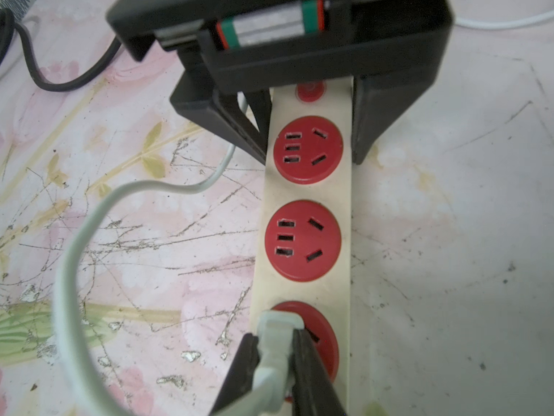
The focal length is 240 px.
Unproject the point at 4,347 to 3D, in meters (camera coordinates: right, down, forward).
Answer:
(-0.222, 0.106, 0.194)

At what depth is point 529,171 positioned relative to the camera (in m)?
0.130

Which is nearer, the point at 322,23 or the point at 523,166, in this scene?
the point at 322,23

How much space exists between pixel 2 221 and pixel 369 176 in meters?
0.342

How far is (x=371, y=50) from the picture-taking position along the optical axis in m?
0.070

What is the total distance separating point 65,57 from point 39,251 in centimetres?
22.0

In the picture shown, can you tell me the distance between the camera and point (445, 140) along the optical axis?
0.145m

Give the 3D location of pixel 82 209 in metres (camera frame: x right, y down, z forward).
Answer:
(-0.172, 0.001, 0.212)

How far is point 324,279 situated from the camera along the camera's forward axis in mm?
115

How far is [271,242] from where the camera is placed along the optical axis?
12.3cm

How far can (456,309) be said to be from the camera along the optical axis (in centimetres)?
12.3

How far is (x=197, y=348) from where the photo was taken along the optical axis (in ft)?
0.500

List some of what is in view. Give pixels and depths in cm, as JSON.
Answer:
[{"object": "white plug", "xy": [278, 331], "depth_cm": 9.1}]

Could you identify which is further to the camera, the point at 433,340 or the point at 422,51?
the point at 433,340

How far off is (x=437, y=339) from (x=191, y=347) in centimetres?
13.9

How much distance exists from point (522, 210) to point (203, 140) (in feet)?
0.674

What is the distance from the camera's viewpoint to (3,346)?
195mm

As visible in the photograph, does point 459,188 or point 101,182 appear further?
point 101,182
